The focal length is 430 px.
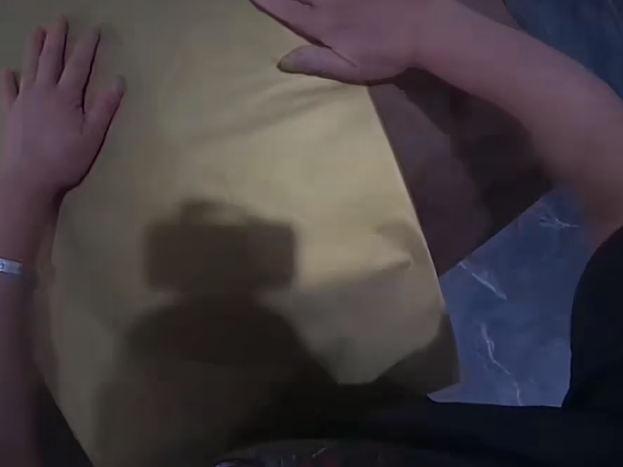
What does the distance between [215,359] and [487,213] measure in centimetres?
26.3

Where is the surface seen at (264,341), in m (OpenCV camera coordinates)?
(-0.038, 0.090, 0.349)

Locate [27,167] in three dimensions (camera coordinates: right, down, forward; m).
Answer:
(-0.207, -0.047, 0.264)

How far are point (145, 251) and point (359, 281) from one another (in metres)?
0.17

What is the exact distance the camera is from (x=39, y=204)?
10.66 inches

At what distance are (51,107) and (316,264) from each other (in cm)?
24.4

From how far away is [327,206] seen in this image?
1.098 feet

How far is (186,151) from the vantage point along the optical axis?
0.32 meters

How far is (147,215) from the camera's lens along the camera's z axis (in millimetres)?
324

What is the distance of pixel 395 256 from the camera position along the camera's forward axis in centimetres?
34.3

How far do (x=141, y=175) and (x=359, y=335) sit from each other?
0.22 metres

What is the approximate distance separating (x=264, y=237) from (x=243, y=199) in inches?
1.31

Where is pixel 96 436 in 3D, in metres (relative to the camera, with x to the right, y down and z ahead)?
(-0.192, 0.189, 0.328)

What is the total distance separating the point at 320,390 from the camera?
0.36 metres

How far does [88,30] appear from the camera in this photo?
11.79 inches

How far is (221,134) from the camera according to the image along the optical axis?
1.061 feet

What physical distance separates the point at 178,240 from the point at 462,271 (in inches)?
28.90

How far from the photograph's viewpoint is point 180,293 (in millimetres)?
333
